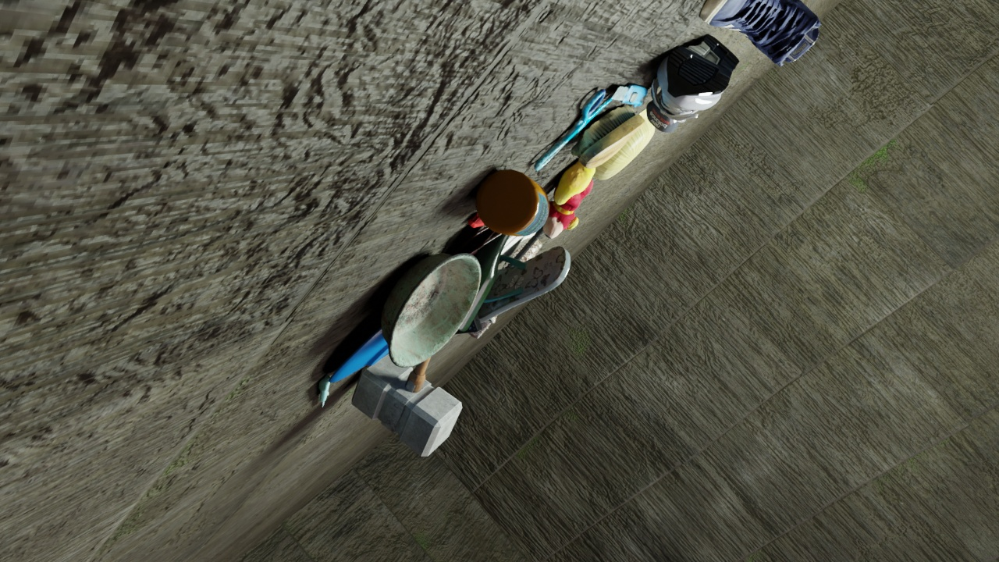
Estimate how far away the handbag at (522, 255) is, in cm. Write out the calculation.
Edge pixels: (535, 233), (471, 337)
Real size parallel to the image plane: about 21.8 cm
Apparent size = sqrt((535 - 471)^2 + (337 - 233)^2) = 122 px
Focal length: about 720 px
Depth = focal length * real size / apparent size = 720 * 21.8 / 122 = 128.7 cm
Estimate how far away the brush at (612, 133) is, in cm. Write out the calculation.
Edge pixels: (578, 161), (633, 109)
Real size parallel to the image plane: about 10.1 cm
Apparent size = sqrt((633 - 578)^2 + (161 - 109)^2) = 76 px
Depth = focal length * real size / apparent size = 720 * 10.1 / 76 = 95.7 cm
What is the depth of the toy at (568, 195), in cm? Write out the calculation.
Edge pixels: (581, 163), (550, 238)
Real size parallel to the image plane: about 12.7 cm
Apparent size = sqrt((581 - 550)^2 + (238 - 163)^2) = 81 px
Depth = focal length * real size / apparent size = 720 * 12.7 / 81 = 112.9 cm
